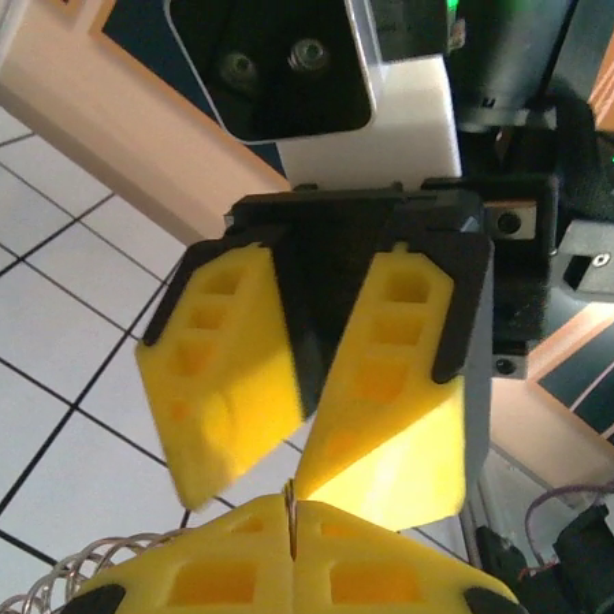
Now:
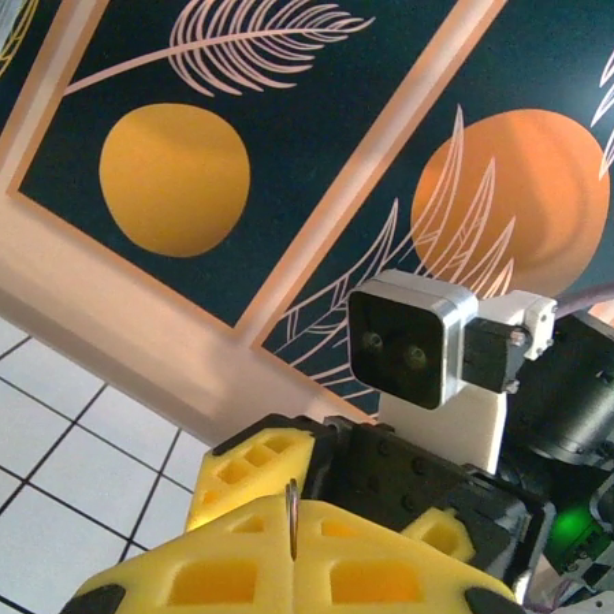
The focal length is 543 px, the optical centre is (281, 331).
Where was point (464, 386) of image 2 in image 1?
moved
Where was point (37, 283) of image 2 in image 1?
[115, 139]
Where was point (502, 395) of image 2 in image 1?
moved
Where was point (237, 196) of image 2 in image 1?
hidden
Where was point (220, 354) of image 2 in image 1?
hidden
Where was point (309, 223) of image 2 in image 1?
hidden
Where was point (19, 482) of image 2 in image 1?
[121, 332]
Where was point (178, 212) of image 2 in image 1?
hidden
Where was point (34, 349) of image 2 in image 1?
[118, 206]
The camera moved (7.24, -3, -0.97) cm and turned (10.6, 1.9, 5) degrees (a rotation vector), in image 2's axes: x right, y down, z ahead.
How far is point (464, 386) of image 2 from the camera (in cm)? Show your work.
Match in image 1: it moved, so can't triangulate
Depth by eye ≈ 19.5 cm
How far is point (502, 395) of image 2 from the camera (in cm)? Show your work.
Match in image 1: it moved, so can't triangulate
Depth by eye ≈ 19.3 cm
